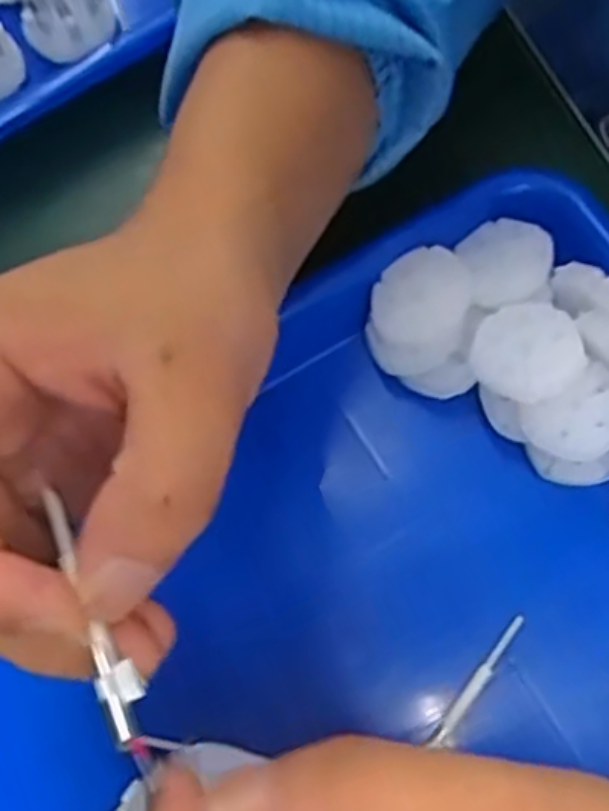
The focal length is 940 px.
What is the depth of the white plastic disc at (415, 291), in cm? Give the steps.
Endpoints: (370, 298), (473, 299)
True size ≈ 3.8 cm
Apparent size = √((473 − 370)² + (299 − 298)²) = 103 px
Depth = focal length × true size ÷ apparent size = 940 × 3.8 ÷ 103 = 34.7 cm
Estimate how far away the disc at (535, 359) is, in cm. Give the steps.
Endpoints: (468, 356), (587, 356)
True size ≈ 4.2 cm
Apparent size = 587 − 468 = 119 px
Depth = focal length × true size ÷ apparent size = 940 × 4.2 ÷ 119 = 33.2 cm
